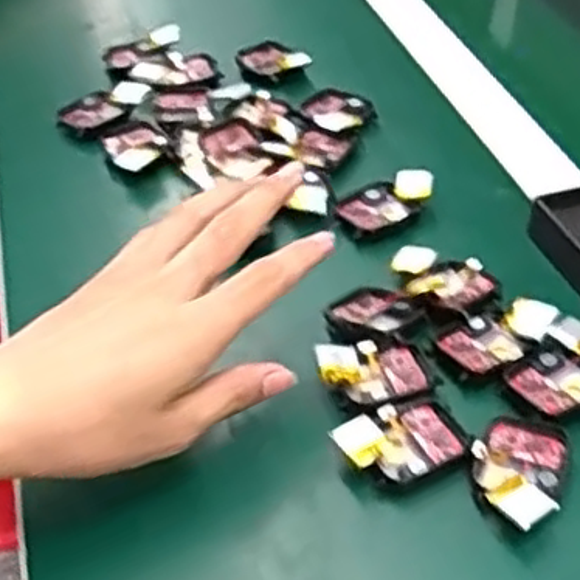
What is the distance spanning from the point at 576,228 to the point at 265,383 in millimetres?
202

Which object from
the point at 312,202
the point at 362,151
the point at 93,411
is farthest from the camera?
the point at 362,151

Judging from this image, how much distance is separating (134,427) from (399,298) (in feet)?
0.528

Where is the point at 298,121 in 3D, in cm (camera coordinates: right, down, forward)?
(0.7, -10.7, 61.4)

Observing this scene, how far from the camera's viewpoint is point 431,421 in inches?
15.86

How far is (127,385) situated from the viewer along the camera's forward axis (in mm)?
354

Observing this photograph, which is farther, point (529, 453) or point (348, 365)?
point (348, 365)

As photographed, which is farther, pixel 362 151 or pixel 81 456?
pixel 362 151

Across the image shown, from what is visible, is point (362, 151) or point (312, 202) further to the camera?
point (362, 151)

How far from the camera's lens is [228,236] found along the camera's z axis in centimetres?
39.9

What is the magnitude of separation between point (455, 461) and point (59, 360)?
163mm

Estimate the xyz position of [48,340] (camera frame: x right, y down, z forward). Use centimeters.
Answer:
(-9.3, 2.0, 37.1)

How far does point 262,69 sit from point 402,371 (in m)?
0.316

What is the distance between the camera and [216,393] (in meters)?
0.385

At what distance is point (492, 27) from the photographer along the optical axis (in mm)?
1598

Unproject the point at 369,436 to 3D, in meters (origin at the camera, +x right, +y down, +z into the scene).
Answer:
(0.034, 0.062, 0.389)

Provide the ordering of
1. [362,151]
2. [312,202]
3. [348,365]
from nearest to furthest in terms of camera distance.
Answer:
[348,365]
[312,202]
[362,151]

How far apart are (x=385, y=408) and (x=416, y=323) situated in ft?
0.199

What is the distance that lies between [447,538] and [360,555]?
0.035m

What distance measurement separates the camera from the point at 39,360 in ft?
1.185

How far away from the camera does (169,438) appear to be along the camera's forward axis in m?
0.369

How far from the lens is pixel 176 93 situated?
2.132 feet

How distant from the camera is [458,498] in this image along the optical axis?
1.226 ft
